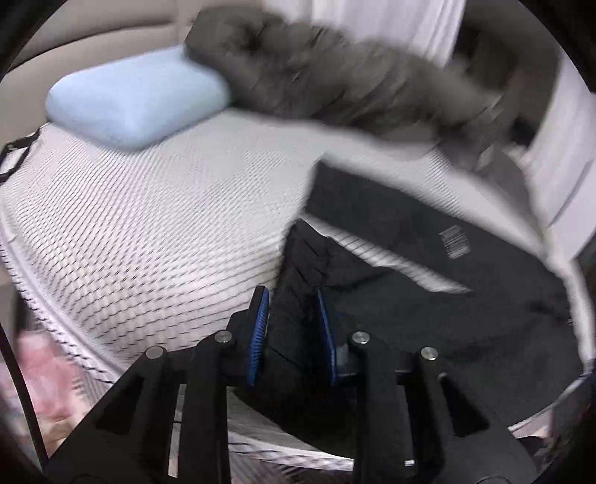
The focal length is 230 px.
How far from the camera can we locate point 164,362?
0.064 metres

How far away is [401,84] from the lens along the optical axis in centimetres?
49.5

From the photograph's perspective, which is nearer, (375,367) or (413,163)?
(375,367)

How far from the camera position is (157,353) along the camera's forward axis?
6.7 cm

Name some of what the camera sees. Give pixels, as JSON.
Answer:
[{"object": "light blue pillow", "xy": [134, 101]}, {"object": "white honeycomb-patterned mattress", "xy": [149, 223]}]

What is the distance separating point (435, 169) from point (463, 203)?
0.154 m

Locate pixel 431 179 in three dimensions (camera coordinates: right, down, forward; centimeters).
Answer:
(39.0, -16.3, 54.9)

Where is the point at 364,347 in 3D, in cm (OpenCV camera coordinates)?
(2.6, 3.9, 7.3)

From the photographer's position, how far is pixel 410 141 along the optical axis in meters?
0.622

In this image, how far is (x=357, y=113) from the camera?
0.550 m

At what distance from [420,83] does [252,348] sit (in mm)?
768

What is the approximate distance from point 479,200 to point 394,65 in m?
0.489

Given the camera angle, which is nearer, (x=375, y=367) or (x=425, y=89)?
(x=375, y=367)

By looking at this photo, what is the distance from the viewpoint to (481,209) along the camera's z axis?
0.516 metres

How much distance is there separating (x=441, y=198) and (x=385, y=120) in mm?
273

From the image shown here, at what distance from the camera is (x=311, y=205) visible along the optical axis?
1.113 ft

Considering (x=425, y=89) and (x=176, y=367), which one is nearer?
(x=176, y=367)

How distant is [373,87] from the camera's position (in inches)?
19.71
